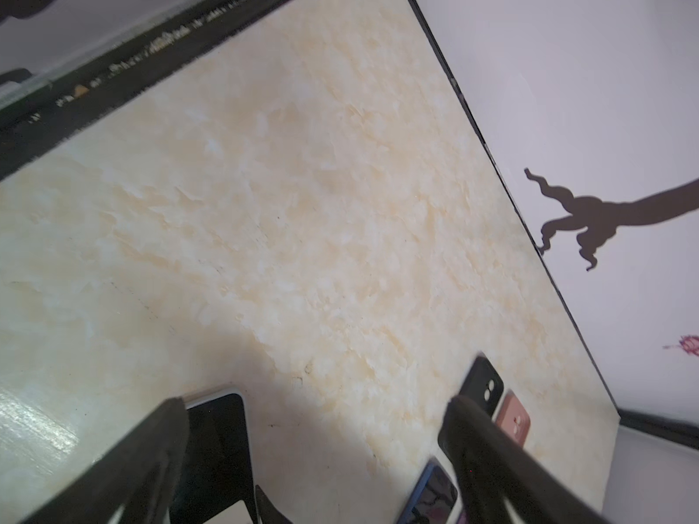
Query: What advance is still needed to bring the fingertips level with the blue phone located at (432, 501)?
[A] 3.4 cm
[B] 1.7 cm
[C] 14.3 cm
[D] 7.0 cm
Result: C
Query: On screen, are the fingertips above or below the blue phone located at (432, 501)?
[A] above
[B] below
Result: A
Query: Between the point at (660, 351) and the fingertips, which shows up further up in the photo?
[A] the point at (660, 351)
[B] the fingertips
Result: A
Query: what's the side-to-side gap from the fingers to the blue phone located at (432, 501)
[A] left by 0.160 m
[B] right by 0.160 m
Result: B
